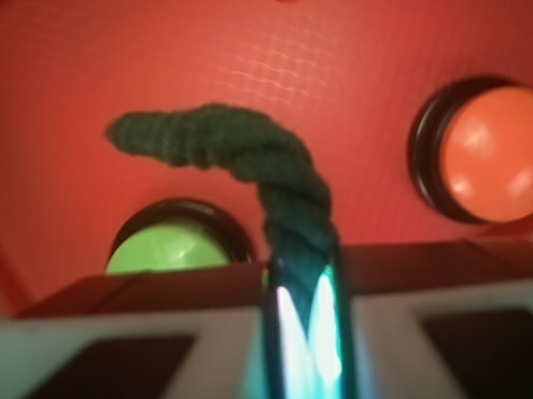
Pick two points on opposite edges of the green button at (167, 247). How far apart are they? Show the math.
True span ≈ 5.6 cm
Endpoints: (116, 249), (221, 245)
Apparent span = √((221 - 116)² + (249 - 245)²) = 105 px
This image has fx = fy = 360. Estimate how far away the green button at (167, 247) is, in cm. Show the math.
Depth = focal length × true span / apparent span = 360 × 5.6 / 105 = 19.2 cm
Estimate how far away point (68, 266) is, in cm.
22.2
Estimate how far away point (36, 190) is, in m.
0.215
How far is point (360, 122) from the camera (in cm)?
21.7
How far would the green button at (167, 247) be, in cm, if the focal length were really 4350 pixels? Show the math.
Depth = focal length × true span / apparent span = 4350 × 5.6 / 105 = 232.0 cm
